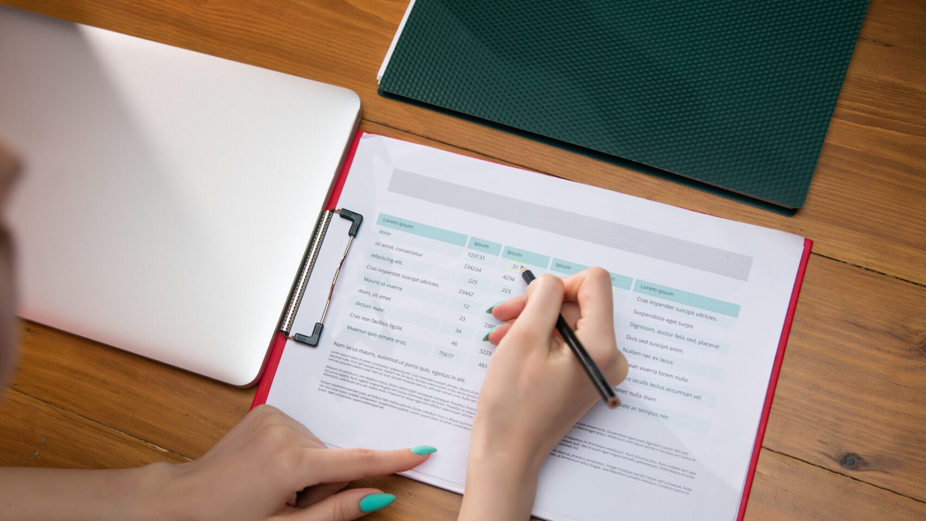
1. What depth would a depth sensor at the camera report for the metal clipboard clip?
~0.483 meters.
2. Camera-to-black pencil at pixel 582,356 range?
~0.421 meters.
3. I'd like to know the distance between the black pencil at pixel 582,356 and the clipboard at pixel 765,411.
~0.124 meters.
